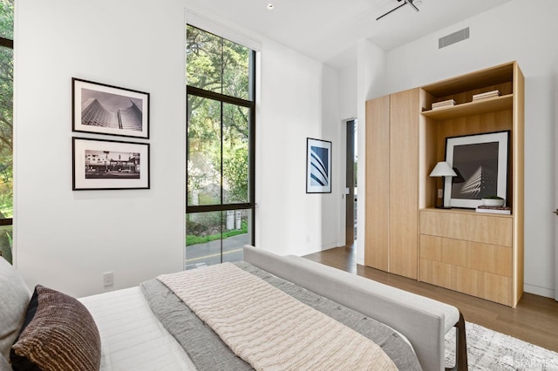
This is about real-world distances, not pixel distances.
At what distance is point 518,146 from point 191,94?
3554 millimetres

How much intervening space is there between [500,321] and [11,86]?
4554 mm

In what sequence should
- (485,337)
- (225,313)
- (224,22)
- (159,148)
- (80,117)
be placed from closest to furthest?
(225,313)
(485,337)
(80,117)
(159,148)
(224,22)

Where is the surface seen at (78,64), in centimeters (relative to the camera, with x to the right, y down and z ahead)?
(-177, -107, 240)

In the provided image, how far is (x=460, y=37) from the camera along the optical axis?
3445 millimetres

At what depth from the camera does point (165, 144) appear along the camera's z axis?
2883 mm

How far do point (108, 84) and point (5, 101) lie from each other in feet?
2.52

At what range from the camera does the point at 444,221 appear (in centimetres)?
306

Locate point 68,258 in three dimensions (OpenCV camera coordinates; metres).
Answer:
(-1.83, 0.63, 2.35)

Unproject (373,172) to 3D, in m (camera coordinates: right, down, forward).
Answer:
(1.32, -0.19, 3.78)

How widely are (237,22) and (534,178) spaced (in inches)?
153

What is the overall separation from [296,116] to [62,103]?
2.93 meters

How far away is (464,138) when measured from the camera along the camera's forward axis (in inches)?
131

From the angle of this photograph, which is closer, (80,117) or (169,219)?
(80,117)

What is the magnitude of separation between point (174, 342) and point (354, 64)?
4833 mm

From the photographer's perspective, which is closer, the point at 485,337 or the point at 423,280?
the point at 485,337

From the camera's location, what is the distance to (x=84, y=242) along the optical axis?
7.93 feet

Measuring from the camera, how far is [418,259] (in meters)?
3.28

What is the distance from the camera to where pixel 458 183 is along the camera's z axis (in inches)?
131

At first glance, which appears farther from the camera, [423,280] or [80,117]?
[423,280]

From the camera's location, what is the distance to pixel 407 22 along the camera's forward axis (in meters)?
3.46

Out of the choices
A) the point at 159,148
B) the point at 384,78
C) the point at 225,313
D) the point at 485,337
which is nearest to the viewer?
the point at 225,313

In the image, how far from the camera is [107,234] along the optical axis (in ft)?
8.30
